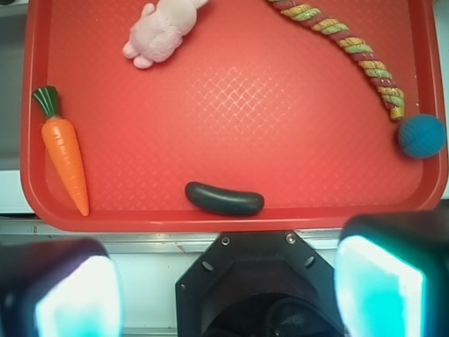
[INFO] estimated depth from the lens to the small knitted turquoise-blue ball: 0.257 m
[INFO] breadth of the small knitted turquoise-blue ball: 0.041 m
